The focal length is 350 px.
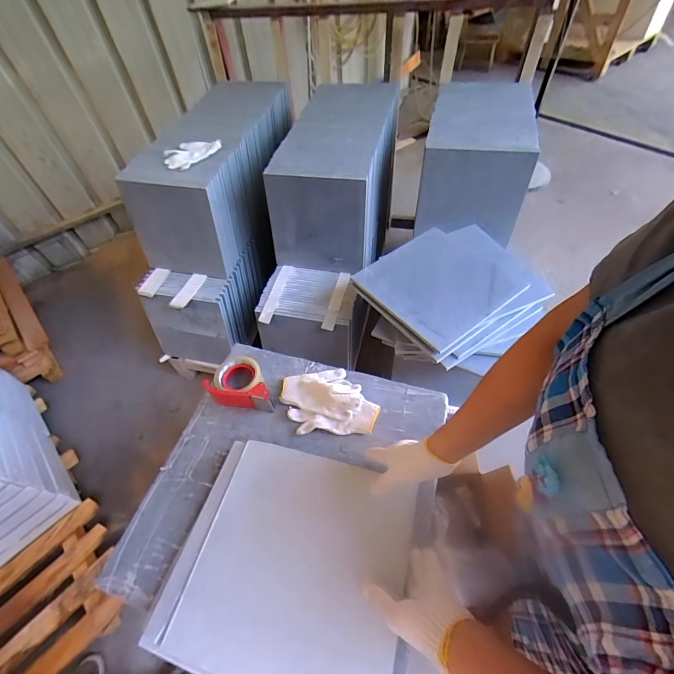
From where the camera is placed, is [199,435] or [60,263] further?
[60,263]

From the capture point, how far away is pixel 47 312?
1.821m

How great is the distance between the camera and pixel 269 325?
3.745 ft

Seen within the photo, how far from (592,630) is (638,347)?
165mm

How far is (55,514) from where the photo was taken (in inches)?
41.91

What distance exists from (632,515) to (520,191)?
1134mm

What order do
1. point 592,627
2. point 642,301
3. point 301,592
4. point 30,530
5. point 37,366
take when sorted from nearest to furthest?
point 592,627 < point 642,301 < point 301,592 < point 30,530 < point 37,366

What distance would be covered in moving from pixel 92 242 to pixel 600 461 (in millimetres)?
2708

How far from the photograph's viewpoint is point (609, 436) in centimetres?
21.4

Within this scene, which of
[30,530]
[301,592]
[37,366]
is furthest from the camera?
[37,366]

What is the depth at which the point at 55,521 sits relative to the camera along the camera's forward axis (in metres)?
1.071

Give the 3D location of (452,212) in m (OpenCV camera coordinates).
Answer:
(0.361, -0.395, 1.132)

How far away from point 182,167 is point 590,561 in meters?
1.278

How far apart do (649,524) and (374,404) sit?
551 millimetres

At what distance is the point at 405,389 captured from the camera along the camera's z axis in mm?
749

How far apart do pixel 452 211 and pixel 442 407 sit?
696mm

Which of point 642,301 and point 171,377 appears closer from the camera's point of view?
point 642,301

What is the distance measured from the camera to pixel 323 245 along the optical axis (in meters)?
1.154

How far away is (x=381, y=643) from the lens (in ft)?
1.462

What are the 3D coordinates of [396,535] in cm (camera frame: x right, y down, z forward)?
(8.9, 30.3, 53.8)

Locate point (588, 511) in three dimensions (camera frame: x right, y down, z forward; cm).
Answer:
(14.3, 10.0, 20.6)

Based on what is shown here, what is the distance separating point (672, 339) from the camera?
209 millimetres

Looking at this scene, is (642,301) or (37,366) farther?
(37,366)
